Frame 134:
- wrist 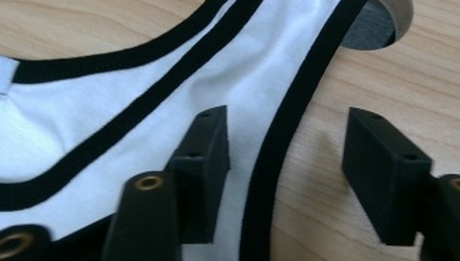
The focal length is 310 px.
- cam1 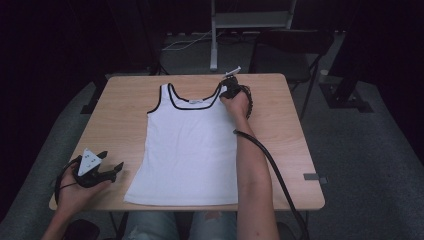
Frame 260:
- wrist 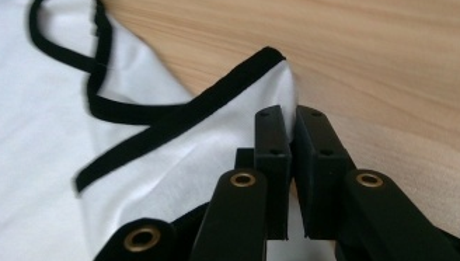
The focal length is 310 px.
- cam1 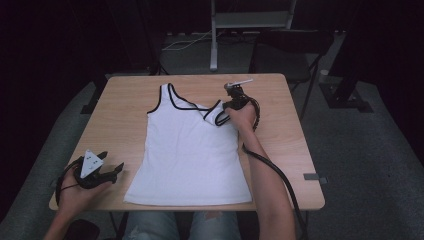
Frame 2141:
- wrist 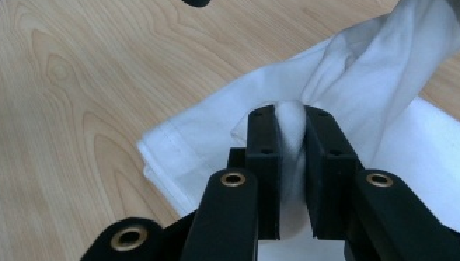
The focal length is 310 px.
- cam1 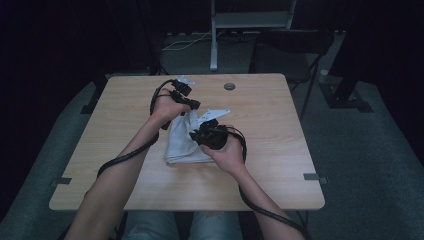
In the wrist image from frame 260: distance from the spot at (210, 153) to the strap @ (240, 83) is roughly 0.036 metres
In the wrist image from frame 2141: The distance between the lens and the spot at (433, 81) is 0.225 metres.
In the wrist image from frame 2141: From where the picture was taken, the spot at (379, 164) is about 0.188 metres away.
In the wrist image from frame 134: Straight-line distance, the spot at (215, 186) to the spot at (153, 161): 0.040 metres.
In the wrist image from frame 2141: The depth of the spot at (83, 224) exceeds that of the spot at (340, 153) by 0.123 metres.
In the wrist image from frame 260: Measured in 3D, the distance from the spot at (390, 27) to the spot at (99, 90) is 0.158 metres.
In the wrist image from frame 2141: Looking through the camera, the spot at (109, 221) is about 0.199 metres away.
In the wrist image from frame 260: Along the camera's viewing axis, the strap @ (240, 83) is 0.144 metres out.
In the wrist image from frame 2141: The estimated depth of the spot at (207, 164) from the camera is 0.209 metres.
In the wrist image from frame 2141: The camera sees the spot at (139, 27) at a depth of 0.318 metres.
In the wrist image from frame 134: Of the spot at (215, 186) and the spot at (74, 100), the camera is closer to the spot at (215, 186).
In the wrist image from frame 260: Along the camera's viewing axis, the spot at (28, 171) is 0.168 metres out.
